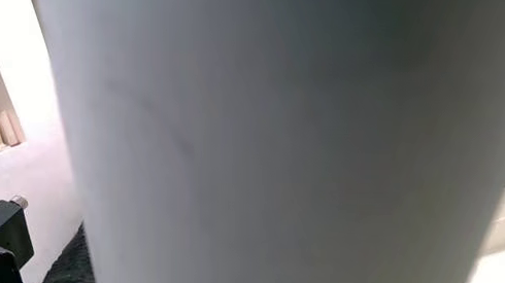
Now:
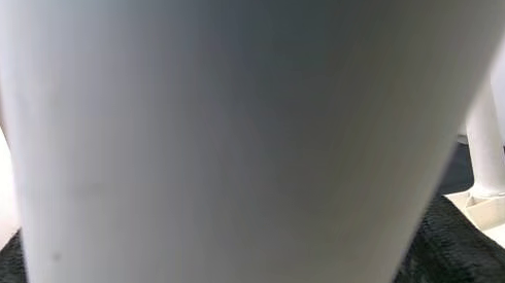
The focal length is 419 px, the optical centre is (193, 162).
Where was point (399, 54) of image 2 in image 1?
out of view
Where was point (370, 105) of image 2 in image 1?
out of view
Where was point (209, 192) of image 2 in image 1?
out of view
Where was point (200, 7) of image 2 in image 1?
out of view
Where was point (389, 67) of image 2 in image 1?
out of view
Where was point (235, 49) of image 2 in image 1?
out of view
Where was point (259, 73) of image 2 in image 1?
out of view
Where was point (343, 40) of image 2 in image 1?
out of view
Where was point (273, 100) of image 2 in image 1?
out of view
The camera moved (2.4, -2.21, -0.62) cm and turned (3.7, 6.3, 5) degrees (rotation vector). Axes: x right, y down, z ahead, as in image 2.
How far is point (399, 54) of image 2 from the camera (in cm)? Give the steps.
Match in image 1: out of view, so can't triangulate
Depth by eye ≈ 4.2 cm
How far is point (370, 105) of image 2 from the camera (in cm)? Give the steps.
Match in image 1: out of view, so can't triangulate
Depth by eye ≈ 4.4 cm
